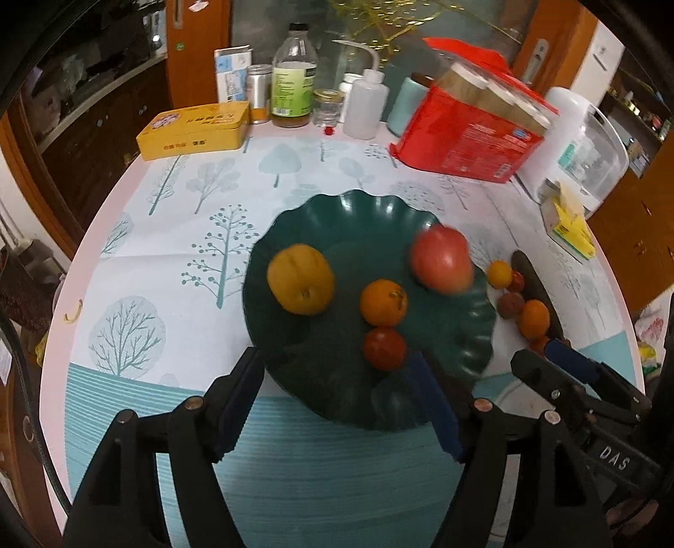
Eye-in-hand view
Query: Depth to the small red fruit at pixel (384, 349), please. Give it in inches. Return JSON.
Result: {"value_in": 7.5}
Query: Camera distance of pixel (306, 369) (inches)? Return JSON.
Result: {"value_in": 7.5}
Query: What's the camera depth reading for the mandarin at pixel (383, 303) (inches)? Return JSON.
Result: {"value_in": 7.9}
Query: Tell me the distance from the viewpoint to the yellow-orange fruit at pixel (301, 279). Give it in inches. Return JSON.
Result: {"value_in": 7.5}
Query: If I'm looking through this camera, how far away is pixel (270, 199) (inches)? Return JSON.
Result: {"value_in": 11.6}
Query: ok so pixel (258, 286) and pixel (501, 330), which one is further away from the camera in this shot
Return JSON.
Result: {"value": "pixel (501, 330)"}
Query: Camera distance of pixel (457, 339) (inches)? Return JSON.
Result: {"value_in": 9.0}
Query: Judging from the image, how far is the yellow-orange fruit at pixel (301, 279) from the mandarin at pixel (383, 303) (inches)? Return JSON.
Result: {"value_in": 2.6}
